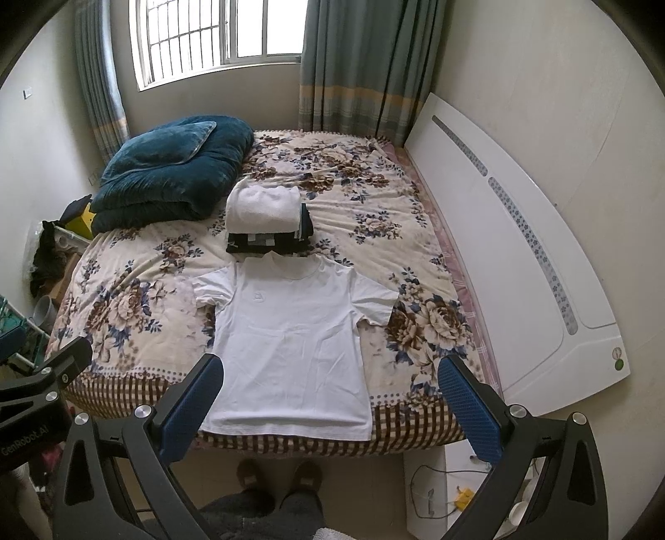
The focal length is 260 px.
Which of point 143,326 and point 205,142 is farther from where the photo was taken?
point 205,142

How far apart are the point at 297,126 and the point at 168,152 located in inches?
49.96

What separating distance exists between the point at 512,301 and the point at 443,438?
1.961ft

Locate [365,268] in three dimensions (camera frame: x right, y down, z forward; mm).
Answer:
(151, -65, 1068)

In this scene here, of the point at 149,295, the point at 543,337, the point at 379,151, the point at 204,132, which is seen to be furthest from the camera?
the point at 379,151

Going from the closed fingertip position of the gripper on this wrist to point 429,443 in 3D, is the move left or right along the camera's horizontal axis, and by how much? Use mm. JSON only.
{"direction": "right", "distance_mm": 350}

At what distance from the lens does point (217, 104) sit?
1.68 m

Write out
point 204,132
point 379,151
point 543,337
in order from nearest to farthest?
point 543,337 → point 204,132 → point 379,151

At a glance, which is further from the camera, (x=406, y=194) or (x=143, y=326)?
(x=406, y=194)

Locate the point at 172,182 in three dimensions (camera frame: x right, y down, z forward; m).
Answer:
(-0.752, -0.489, 0.974)

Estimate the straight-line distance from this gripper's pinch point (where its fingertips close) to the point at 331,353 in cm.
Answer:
74.2

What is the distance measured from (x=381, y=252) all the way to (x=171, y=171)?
1.11 meters

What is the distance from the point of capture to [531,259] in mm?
752

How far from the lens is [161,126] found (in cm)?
131.7

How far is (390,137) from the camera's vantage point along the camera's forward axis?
6.294 feet

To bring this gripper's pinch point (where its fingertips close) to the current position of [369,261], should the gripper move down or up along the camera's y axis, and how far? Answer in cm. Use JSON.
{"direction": "up", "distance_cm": 13.8}

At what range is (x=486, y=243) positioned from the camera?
1.02 metres

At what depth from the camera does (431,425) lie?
2.385 ft

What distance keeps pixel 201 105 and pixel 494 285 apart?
8.468ft

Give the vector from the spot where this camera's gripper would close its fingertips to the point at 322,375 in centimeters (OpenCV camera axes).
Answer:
(-2.6, 26.2, 67.0)

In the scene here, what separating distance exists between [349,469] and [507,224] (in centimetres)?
140.8

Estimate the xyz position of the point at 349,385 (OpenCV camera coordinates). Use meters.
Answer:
(0.064, 0.332, 0.787)

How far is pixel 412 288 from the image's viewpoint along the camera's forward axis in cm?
104.0

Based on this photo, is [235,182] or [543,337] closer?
[543,337]

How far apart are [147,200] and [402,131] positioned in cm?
196.7

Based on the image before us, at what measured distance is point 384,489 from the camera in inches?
39.43

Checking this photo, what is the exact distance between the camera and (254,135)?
165.3 cm
